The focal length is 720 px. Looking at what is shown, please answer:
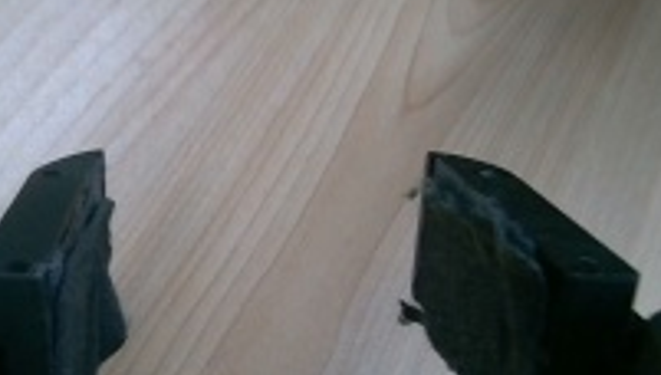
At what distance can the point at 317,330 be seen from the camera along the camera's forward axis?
160 millimetres

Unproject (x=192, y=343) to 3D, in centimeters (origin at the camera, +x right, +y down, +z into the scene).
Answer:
(-2.9, 3.3, 14.7)

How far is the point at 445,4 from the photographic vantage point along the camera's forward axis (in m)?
0.21

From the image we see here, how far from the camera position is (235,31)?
0.584 feet

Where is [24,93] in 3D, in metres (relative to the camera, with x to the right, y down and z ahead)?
(-0.067, -0.021, 0.149)

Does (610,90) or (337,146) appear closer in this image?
(337,146)

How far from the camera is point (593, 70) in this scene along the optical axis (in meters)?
0.23

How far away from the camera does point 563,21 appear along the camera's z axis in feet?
0.75

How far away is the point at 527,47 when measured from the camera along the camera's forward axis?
0.714 feet

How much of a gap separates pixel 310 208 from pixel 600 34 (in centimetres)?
11.6

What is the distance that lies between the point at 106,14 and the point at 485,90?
0.339ft

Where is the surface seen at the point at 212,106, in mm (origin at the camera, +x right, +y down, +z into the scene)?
(-28, -19, 168)

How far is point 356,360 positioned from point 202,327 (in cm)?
3.6

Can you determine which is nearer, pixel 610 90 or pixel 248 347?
pixel 248 347

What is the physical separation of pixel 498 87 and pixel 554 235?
129 millimetres

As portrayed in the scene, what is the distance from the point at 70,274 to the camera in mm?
80

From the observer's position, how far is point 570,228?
0.09m

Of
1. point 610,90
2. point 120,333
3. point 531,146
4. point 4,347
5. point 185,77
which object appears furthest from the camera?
point 610,90

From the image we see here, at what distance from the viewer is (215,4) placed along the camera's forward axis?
178 mm

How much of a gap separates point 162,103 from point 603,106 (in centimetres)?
12.9

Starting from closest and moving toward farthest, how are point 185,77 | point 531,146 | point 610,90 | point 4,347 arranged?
1. point 4,347
2. point 185,77
3. point 531,146
4. point 610,90

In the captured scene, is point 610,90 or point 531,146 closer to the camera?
point 531,146
